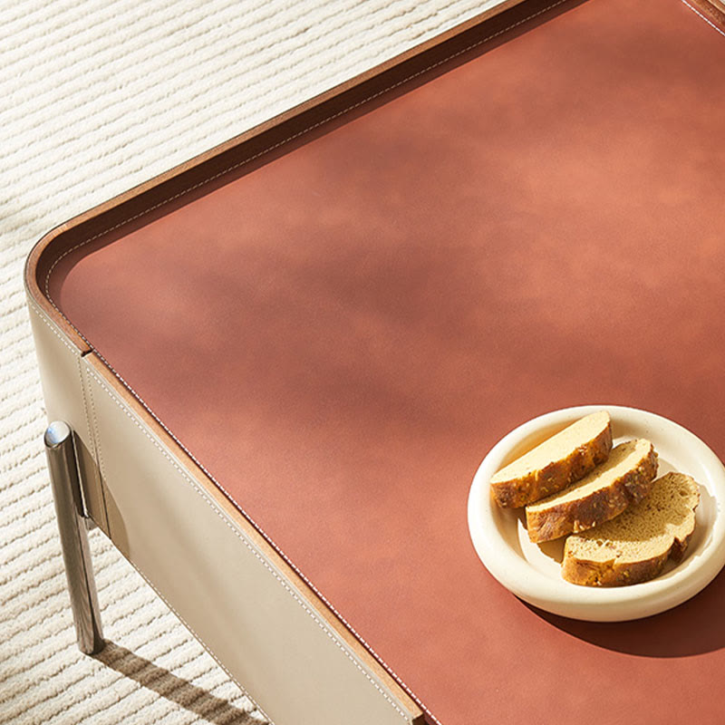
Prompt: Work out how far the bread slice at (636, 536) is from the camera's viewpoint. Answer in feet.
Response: 4.1 feet

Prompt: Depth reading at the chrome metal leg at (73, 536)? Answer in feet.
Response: 5.0 feet

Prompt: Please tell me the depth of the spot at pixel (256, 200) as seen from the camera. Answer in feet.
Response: 5.0 feet

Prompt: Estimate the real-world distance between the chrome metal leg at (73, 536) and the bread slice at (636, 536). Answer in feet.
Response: 1.6 feet

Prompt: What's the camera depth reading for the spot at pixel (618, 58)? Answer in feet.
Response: 5.4 feet

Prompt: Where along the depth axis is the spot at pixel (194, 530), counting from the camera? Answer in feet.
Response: 4.5 feet

